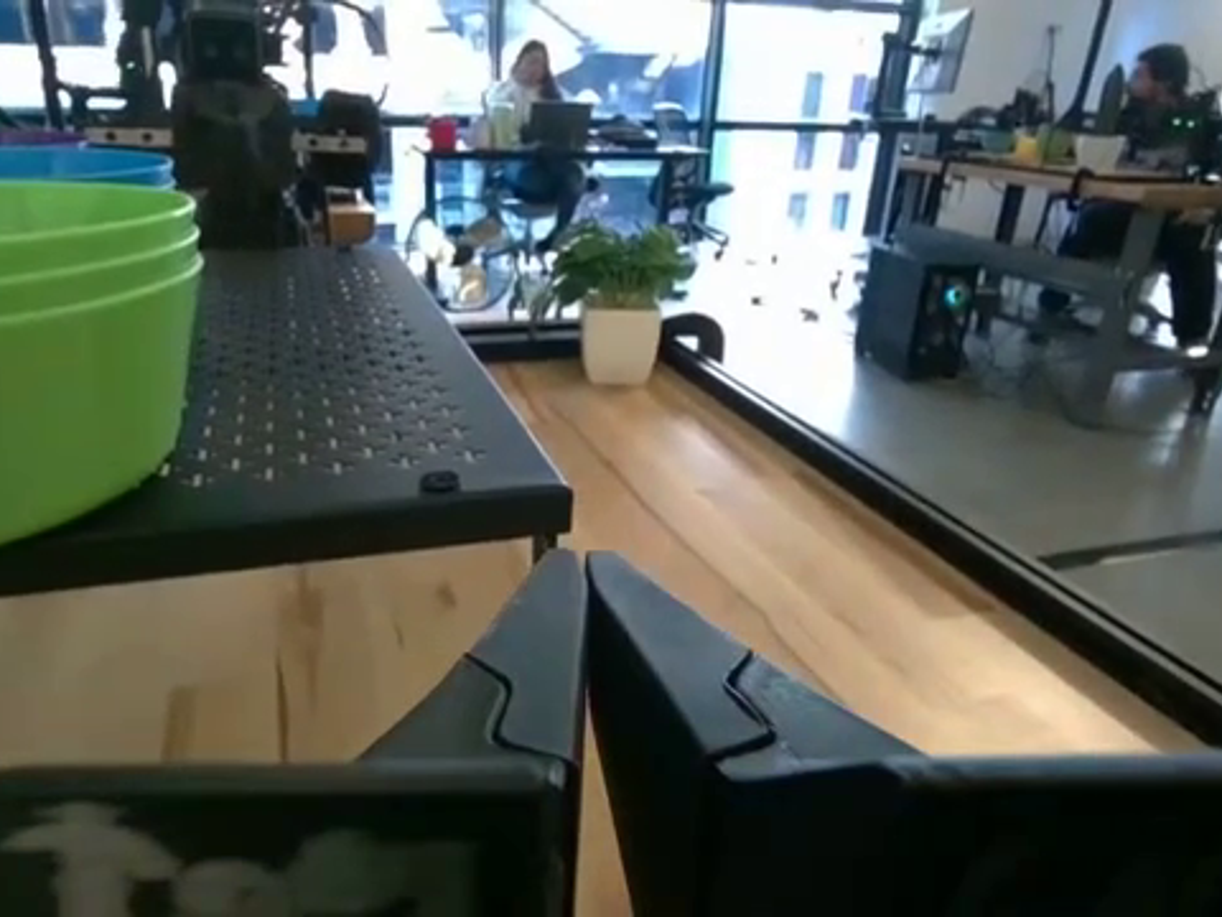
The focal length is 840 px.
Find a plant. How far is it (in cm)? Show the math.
Pixel: (619, 268)
Edges: (556, 264), (693, 264)
Span in the image = 693 − 556 = 137 px
True span ≈ 11.2 cm
Distance = focal length × true span ÷ span in the image = 840 × 11.2 ÷ 137 = 68.7 cm
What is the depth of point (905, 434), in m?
2.952
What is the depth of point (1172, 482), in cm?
260.0
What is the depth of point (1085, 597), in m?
0.401
